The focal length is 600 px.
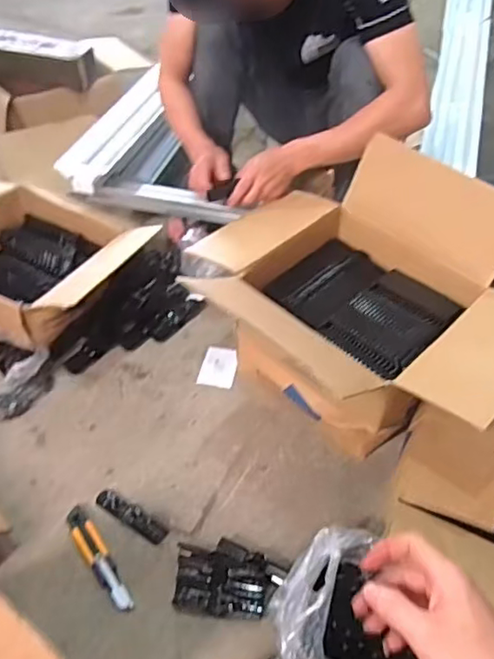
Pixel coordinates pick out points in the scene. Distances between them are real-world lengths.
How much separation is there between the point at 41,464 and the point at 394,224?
72.8cm

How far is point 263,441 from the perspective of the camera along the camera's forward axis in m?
1.044

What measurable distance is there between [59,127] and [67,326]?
30.87 inches

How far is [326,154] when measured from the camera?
109.7 cm

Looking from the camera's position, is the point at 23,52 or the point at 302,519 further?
the point at 23,52

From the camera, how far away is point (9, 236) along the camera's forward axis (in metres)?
1.349

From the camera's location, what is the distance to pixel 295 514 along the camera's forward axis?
0.950m

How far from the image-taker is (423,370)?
82.8 centimetres

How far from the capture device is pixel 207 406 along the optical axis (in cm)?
110.4

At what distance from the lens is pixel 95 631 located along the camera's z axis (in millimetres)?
815

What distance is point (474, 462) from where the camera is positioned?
0.854 m

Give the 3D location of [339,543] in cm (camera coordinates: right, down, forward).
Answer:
(12.3, 28.4, 77.6)

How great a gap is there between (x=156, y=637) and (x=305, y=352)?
449 mm

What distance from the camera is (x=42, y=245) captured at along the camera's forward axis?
1.306 metres

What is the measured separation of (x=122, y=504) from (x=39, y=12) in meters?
2.175

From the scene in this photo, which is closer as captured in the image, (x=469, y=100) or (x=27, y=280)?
(x=27, y=280)

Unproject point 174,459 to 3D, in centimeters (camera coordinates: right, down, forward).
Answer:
(-12.3, 22.3, 102.0)

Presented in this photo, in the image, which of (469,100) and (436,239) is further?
(469,100)

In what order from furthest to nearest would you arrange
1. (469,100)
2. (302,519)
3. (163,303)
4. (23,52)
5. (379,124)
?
(23,52) > (469,100) > (163,303) > (379,124) > (302,519)

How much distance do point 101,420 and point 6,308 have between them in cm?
29.0

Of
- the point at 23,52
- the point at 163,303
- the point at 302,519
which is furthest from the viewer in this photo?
the point at 23,52

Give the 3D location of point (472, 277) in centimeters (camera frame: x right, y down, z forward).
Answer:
(36.6, -8.4, 96.2)

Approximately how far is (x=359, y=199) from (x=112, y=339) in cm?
54.6
